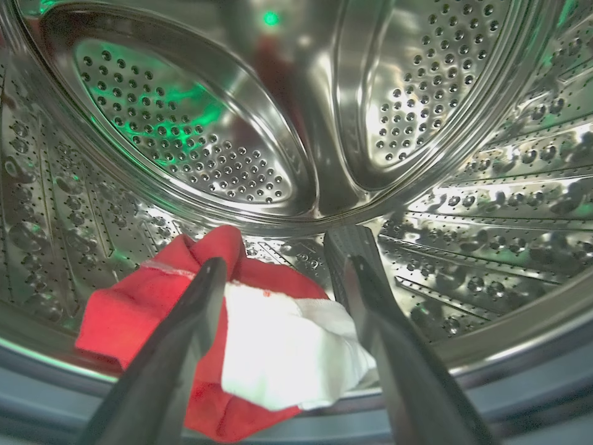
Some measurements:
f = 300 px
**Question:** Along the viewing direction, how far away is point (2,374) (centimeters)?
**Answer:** ~11.8 cm.

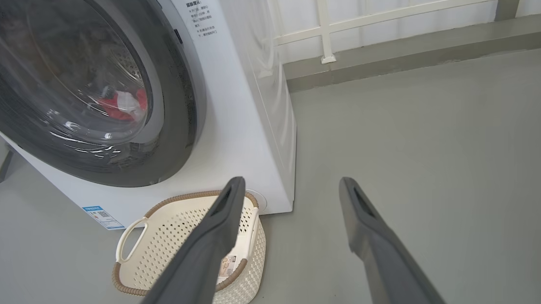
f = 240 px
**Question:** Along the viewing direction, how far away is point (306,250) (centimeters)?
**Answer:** ~55.7 cm.

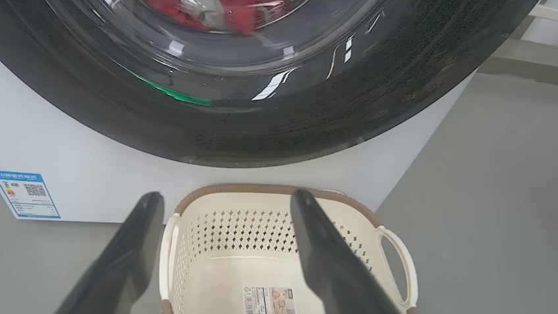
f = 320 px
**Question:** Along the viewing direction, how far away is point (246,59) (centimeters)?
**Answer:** ~36.5 cm.

